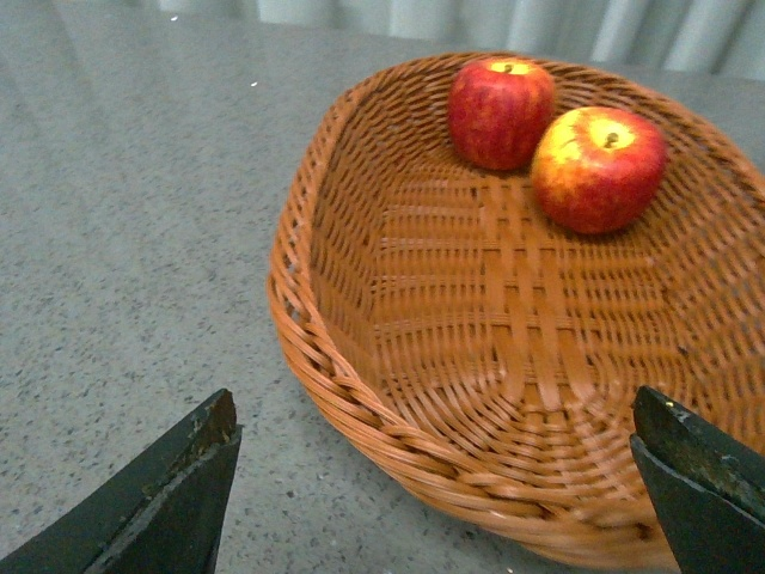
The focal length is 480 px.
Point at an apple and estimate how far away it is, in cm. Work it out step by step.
Pixel: (500, 108)
Edges: (501, 57), (501, 169)
Size in the image = 169 - 57 = 112 px
Actual size ~ 7.1 cm
Depth = focal length * actual size / size in the image = 480 * 7.1 / 112 = 30.4 cm
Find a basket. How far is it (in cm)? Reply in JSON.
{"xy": [476, 341], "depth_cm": 23.1}
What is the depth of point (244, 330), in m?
0.247
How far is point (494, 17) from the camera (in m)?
0.564
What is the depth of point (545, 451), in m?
0.194
